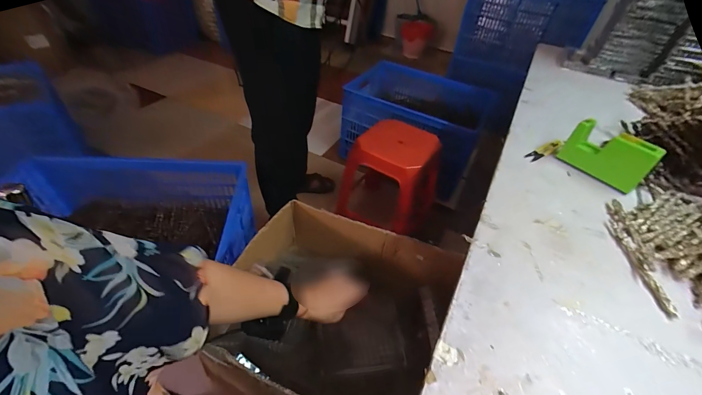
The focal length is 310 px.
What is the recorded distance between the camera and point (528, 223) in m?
0.474

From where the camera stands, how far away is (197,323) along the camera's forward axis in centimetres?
35.2

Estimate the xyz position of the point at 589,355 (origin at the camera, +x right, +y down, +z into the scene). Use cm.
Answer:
(25.7, 17.1, 33.8)

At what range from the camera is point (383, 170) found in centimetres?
107.2

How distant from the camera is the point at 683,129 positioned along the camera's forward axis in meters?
0.613

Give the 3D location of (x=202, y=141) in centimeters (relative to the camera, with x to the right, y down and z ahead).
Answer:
(-81.2, -30.7, 171.5)

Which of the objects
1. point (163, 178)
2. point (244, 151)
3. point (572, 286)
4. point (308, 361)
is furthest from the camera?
point (244, 151)

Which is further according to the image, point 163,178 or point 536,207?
point 163,178

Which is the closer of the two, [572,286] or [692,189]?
[572,286]

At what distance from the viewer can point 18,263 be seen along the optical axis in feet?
0.548

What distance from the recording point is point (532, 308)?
37.4 centimetres

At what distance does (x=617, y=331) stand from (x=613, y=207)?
0.771 ft

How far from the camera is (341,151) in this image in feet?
5.157

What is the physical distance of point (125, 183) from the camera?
1.025 meters

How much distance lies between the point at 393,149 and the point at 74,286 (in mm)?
1032

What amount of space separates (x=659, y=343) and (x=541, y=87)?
0.697 metres

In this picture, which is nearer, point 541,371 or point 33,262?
point 33,262

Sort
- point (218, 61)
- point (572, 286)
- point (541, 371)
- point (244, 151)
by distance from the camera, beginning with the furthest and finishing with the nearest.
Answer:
point (218, 61), point (244, 151), point (572, 286), point (541, 371)

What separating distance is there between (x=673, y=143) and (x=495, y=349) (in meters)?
0.581

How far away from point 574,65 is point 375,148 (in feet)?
2.218

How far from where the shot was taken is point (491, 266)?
0.413m

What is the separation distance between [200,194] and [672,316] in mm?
1141

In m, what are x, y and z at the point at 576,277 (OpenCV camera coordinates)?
(0.293, 0.103, 0.406)
